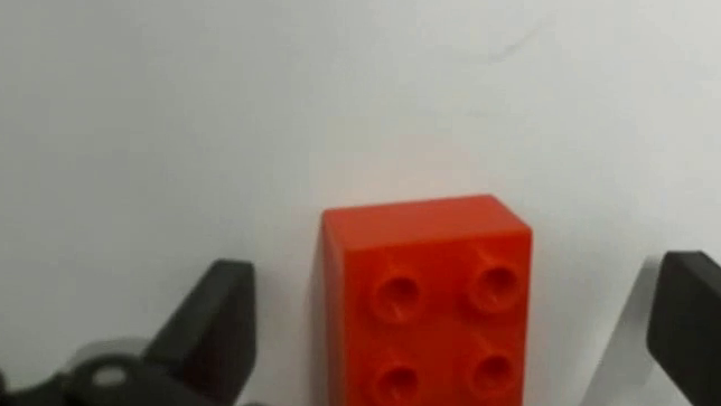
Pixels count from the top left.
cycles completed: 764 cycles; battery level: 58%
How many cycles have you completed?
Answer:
I have completed 764 cycles.
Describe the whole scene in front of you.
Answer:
A red toy brick with round studs sits on a plain, pale surface, with its lower part cut off by the bottom of the view. My dark gripper fingers are open on either side of it, with a gap on both sides. Nothing else is lying on the surface in view.
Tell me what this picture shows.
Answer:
It shows a red studded toy brick on a whitish surface between the two dark fingers of my open gripper.
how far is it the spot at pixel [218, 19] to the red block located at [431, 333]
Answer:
Roughly 67 millimetres.
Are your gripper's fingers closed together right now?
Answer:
No, they are spread apart.
